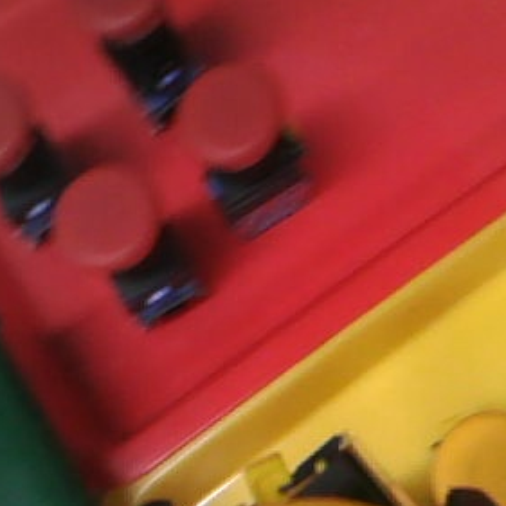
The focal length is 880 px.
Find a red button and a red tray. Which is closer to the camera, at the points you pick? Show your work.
Red button: pixel (107, 227), depth: about 29.8 cm
Red tray: pixel (447, 51), depth: about 38.6 cm
Compare the depths: 29.8 < 38.6
Answer: red button
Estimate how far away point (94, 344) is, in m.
0.362
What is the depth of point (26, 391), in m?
0.299
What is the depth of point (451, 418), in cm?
34.8
